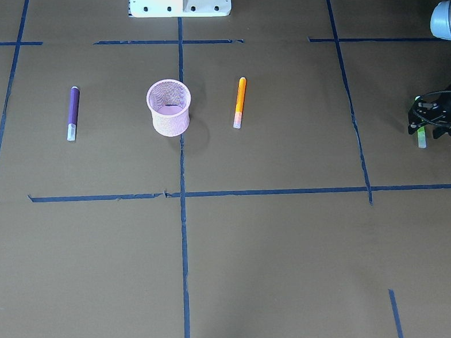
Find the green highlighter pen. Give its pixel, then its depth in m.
(421, 134), 0.916 m
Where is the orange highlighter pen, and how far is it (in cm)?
(242, 84), 94.5 cm
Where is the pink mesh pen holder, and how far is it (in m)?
(168, 100), 0.911 m
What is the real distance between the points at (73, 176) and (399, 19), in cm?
91.8
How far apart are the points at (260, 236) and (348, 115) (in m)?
0.36
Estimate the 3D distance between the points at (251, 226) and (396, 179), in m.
0.34
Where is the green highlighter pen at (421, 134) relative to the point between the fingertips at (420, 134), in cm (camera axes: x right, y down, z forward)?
0.6, 0.0, 0.6
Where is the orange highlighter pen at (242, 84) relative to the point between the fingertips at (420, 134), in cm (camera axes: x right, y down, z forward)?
-40.7, -11.9, 3.5
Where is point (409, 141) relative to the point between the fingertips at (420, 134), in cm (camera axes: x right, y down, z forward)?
-2.3, 1.7, 0.3
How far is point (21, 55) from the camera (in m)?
0.96
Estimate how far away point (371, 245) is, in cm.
81.0
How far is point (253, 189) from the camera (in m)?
0.85
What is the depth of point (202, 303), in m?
0.75
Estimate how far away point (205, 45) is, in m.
1.00
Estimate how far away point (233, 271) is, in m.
0.78
